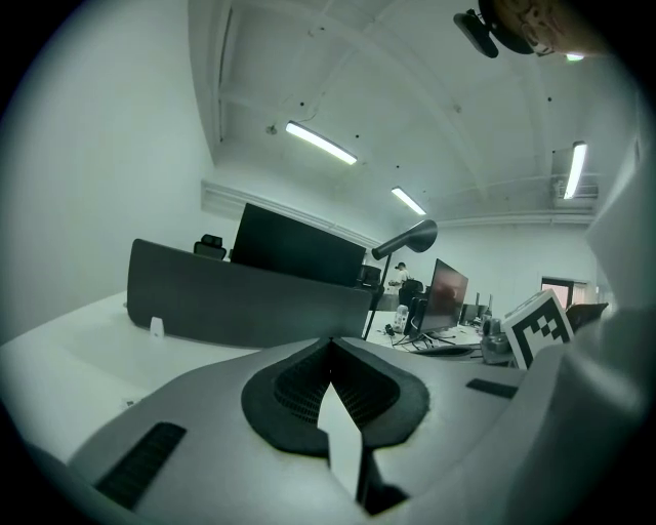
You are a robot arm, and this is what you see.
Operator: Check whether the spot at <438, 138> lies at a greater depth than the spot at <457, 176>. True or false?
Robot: false
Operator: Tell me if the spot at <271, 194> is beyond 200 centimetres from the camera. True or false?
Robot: true
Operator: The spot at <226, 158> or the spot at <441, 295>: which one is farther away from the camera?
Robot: the spot at <226, 158>
